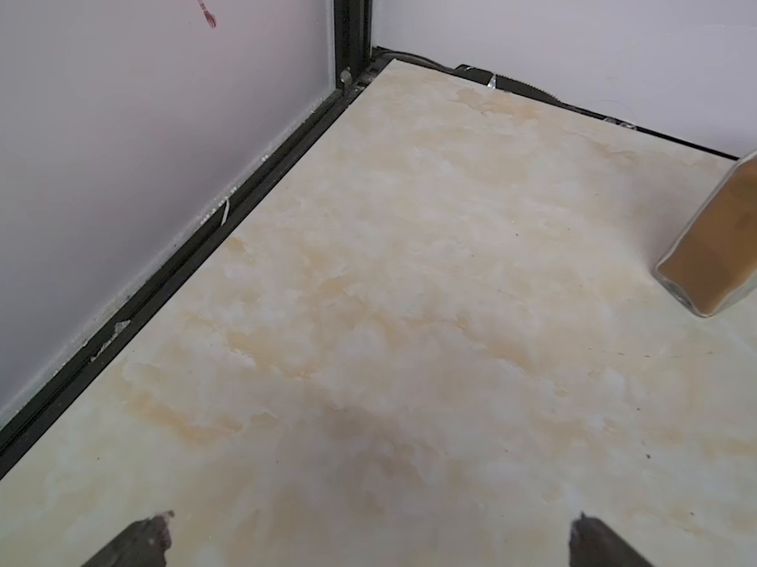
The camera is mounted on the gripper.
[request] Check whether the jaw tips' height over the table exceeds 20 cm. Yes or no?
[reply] no
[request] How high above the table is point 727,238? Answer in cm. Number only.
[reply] 4.8
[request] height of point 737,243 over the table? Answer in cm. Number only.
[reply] 4.9
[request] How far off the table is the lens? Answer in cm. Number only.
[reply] 20.6
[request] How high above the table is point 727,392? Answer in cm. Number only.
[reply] 0.0
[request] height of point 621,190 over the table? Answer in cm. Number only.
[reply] 0.0
